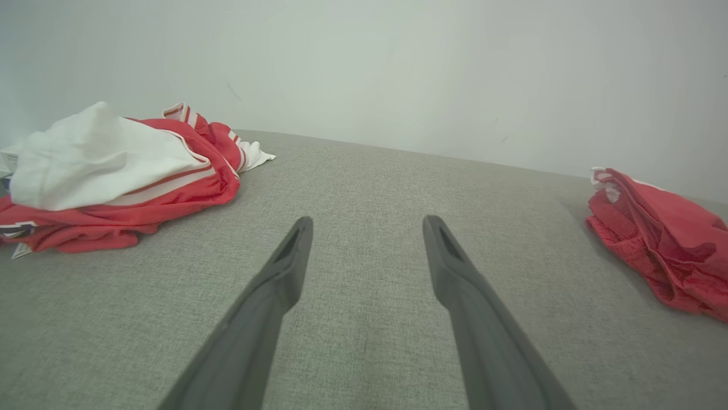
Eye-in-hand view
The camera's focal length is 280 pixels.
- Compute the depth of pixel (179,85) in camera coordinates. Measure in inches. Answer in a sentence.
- The distance from the camera to pixel (179,85) is 22.1 inches.
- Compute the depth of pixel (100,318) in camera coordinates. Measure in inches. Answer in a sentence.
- The distance from the camera to pixel (100,318) is 6.7 inches.
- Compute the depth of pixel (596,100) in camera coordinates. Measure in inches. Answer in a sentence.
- The distance from the camera to pixel (596,100) is 20.5 inches.
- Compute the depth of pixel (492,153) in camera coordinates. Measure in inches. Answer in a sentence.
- The distance from the camera to pixel (492,153) is 23.5 inches.
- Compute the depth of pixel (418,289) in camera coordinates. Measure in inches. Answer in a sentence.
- The distance from the camera to pixel (418,289) is 8.1 inches.
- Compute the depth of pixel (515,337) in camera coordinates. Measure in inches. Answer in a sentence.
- The distance from the camera to pixel (515,337) is 2.5 inches.
